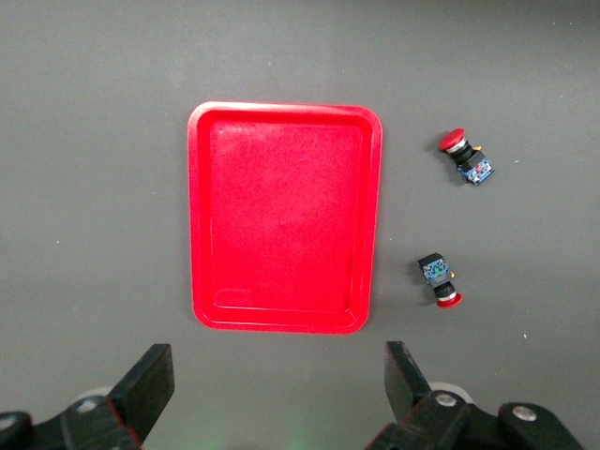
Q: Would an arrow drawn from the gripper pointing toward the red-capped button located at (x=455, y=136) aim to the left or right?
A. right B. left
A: A
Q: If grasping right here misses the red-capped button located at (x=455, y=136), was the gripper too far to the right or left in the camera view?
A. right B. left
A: B
